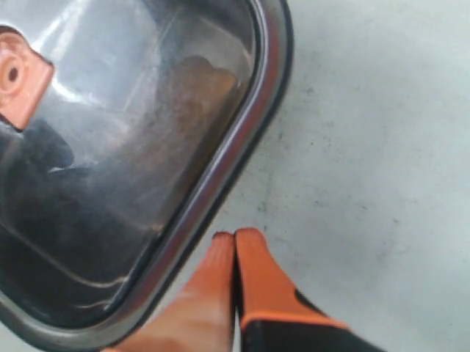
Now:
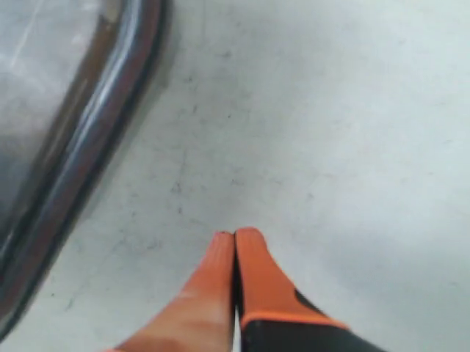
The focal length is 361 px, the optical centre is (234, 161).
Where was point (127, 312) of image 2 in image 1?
hidden
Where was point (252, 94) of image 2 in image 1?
[333, 124]
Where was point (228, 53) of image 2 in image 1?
[312, 89]
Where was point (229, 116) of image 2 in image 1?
[312, 143]
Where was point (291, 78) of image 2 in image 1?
[371, 109]
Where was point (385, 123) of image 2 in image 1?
[464, 149]
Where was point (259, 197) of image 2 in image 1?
[340, 218]
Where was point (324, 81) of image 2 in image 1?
[403, 110]
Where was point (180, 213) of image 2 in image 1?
[265, 231]
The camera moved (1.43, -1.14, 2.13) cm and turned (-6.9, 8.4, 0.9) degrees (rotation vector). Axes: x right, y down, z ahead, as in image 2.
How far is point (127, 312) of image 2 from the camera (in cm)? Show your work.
Match in image 1: hidden, so can't triangulate
Depth by eye ≈ 18.5 cm
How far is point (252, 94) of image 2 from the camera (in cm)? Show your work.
Match in image 1: (333, 124)
Lens distortion: small
Without the rotation = (333, 124) rotated by (6.9, -8.4, -0.9) degrees = (278, 80)
Disparity in x = 278 - 252 = 26 px
Pixels from centre = 278 - 234 = 44 px
Depth = (focal length × move right - pixels from centre × move ahead) / disparity = (361 × 1.43 - 44 × 2.13) / 26 = (516.23 - 93.72) / 26 = 422.51 / 26 = 16.3 cm
